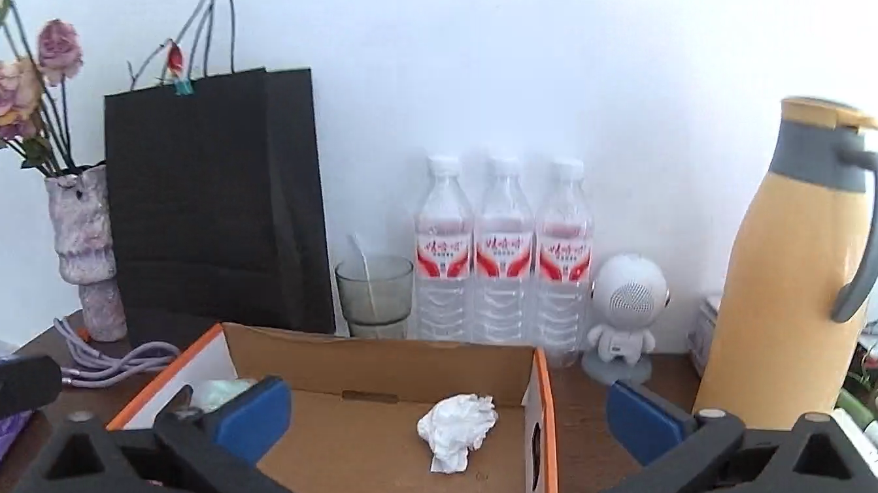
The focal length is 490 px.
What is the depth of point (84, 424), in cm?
6.9
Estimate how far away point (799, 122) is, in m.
0.292
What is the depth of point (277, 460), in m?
0.378
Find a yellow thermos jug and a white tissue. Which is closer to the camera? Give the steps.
Yellow thermos jug: at (807, 257), depth ≈ 29.1 cm
White tissue: at (457, 422), depth ≈ 39.4 cm
Compare the depths: 29.1 < 39.4
Closer: yellow thermos jug
